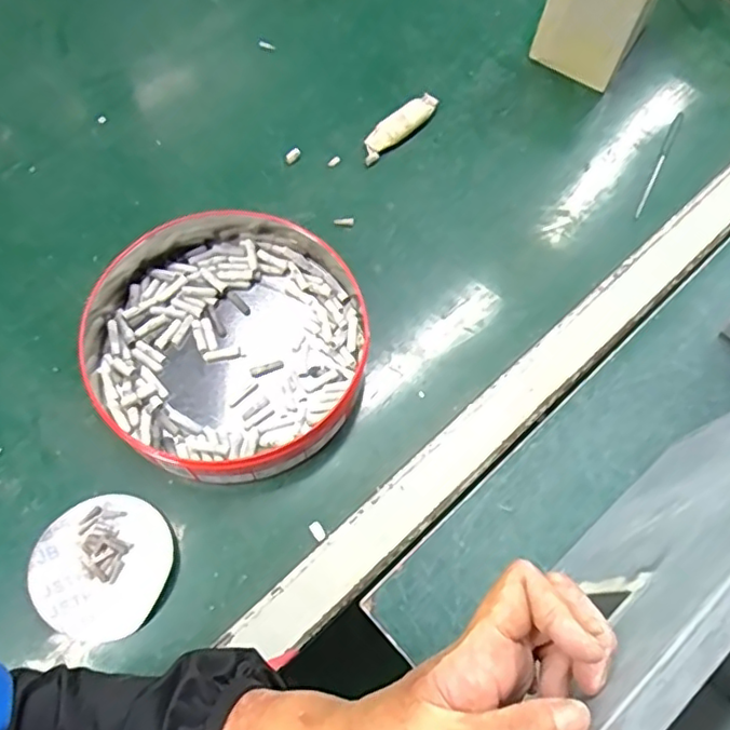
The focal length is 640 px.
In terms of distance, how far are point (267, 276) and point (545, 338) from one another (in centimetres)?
28.4

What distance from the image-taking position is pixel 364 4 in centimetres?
77.7

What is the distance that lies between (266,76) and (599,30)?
36.9 cm

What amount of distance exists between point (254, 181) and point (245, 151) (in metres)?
0.039

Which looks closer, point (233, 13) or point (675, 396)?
point (675, 396)

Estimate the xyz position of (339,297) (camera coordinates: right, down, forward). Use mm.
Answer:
(-25, -67, 642)

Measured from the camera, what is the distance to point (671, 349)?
0.620 m

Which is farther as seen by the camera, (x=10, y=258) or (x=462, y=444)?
(x=10, y=258)

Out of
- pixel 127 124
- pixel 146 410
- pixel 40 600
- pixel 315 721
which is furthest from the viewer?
pixel 127 124

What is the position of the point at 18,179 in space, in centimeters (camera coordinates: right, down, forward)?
(-38.6, -20.7, 71.6)

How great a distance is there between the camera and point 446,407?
0.604 m

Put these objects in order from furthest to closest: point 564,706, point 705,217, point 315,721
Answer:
point 705,217 → point 315,721 → point 564,706

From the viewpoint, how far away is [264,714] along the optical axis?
28.1 centimetres

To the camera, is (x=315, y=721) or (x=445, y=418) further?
(x=445, y=418)

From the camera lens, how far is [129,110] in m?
0.745

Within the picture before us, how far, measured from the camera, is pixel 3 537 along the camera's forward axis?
56.0cm

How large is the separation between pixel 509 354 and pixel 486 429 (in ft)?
0.265

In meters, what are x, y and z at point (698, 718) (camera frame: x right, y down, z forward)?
(0.267, 0.283, 0.514)

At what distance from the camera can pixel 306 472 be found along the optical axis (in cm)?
58.8

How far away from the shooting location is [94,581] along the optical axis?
1.803ft

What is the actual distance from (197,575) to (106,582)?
77 millimetres

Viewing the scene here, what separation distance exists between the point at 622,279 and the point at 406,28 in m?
0.396

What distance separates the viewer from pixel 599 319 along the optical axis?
63.2 cm
